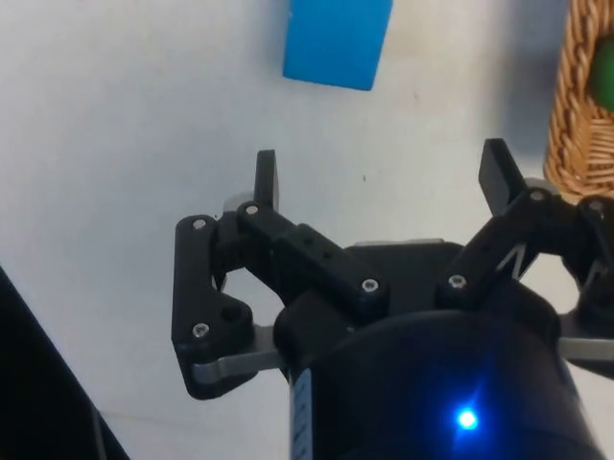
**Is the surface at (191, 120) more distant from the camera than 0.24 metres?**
Yes

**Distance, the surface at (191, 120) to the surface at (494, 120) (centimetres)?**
19.6

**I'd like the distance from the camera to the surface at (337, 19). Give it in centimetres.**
28.6

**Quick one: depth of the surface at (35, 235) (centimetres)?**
44.8

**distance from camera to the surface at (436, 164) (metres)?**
0.401

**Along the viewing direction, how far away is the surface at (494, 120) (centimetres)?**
37.8

